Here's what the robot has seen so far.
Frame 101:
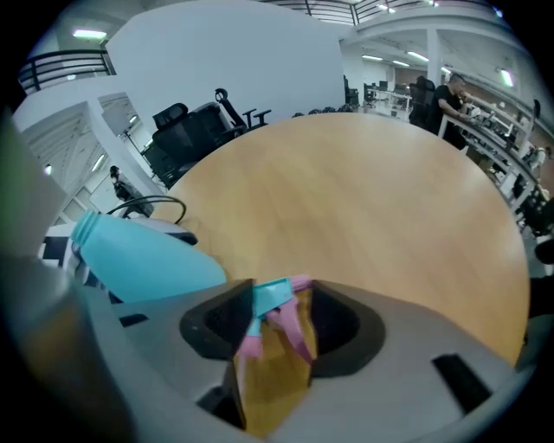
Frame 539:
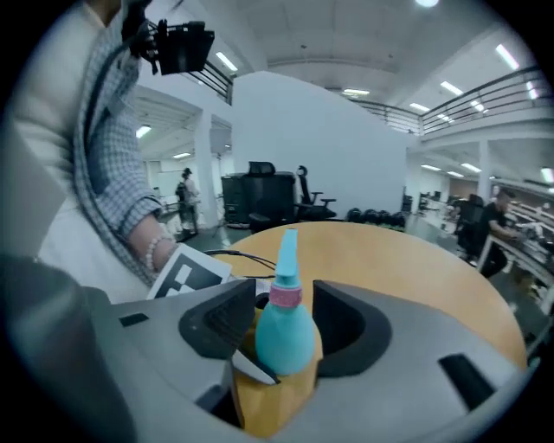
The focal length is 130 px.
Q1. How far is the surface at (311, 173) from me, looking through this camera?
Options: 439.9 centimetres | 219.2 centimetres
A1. 219.2 centimetres

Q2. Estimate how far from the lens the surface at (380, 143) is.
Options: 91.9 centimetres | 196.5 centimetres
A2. 196.5 centimetres

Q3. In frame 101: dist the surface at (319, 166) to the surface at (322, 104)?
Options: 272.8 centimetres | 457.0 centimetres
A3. 272.8 centimetres

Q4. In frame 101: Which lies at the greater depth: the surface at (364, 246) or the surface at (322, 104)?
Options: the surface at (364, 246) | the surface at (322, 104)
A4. the surface at (322, 104)

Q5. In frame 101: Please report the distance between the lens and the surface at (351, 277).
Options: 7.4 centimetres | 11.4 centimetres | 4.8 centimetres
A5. 11.4 centimetres

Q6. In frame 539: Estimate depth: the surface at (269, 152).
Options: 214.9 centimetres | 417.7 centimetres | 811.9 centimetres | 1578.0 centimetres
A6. 214.9 centimetres

